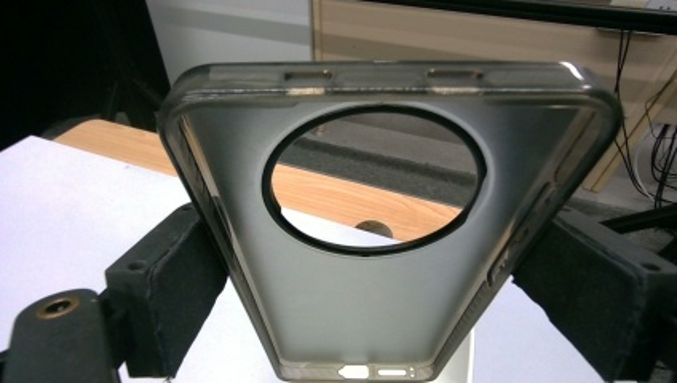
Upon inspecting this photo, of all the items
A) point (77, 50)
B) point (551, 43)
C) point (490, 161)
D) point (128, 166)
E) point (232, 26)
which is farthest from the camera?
point (232, 26)

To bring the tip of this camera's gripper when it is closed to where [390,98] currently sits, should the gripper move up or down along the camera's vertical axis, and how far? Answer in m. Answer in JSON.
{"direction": "up", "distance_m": 0.021}

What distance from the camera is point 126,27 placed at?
131.5cm

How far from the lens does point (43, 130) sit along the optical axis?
1.239 meters

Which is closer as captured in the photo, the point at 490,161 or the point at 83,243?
the point at 490,161

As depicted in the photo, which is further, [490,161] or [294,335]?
[294,335]

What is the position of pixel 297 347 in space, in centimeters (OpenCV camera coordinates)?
(-1.5, 6.0, 13.3)

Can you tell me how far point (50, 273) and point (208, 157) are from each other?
41.7 centimetres

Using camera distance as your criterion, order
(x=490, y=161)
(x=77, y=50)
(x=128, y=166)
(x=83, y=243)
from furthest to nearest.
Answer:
(x=77, y=50), (x=128, y=166), (x=83, y=243), (x=490, y=161)

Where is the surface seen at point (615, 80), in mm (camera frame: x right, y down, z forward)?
(884, -352, 1096)

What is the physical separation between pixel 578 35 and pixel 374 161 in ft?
2.730

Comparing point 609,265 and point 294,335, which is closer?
point 609,265

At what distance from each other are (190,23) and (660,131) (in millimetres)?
1826

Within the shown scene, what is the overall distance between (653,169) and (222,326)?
1.610 m

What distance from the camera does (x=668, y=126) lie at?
1.125 metres

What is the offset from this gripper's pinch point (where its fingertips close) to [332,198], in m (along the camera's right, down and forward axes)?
(-0.015, 0.004, 0.358)

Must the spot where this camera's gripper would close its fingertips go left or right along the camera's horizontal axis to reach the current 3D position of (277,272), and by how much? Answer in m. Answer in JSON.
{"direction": "left", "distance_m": 0.024}

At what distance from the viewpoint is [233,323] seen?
32.0cm

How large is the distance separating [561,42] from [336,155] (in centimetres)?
92.6

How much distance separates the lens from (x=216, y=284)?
8.8 cm

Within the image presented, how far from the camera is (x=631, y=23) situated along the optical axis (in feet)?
2.517

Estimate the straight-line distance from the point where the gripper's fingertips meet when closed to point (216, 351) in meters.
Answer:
0.257

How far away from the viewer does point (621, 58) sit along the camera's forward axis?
102.9 cm

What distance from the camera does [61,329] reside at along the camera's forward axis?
5.4 cm

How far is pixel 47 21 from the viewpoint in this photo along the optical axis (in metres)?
1.110

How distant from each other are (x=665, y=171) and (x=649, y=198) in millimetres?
121

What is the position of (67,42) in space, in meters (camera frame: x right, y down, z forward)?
(-0.933, -0.515, 1.191)
